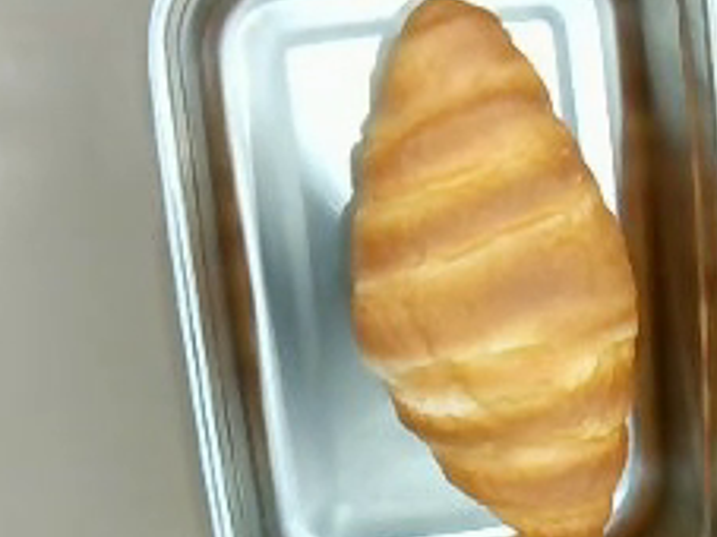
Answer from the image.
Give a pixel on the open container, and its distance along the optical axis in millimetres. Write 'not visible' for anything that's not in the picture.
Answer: (206,374), 261 mm
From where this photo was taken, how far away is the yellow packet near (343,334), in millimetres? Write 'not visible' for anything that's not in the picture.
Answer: not visible
